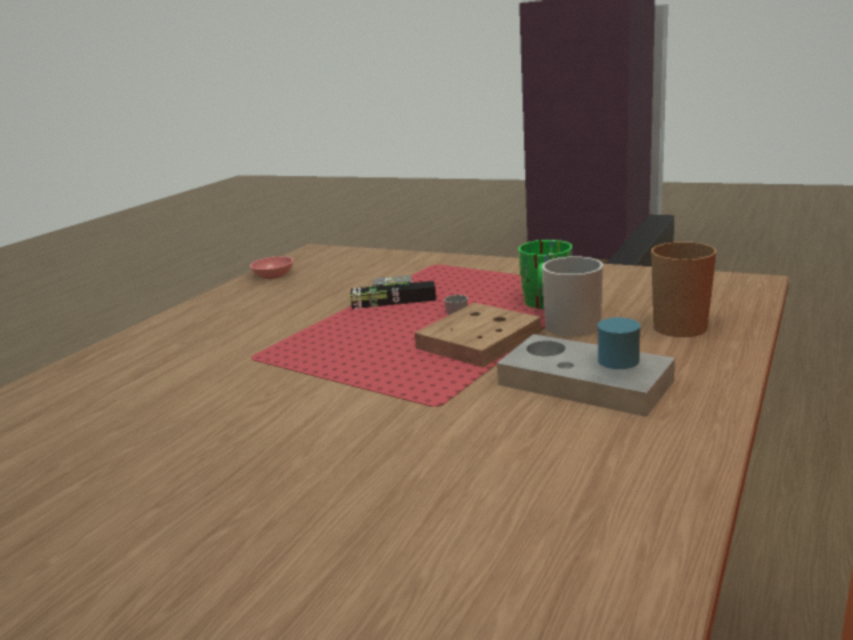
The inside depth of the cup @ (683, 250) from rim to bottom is 101 mm.
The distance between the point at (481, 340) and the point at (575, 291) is 143 mm.
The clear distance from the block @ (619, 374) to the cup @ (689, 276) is 125 mm.
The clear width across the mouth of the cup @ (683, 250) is 77 mm.
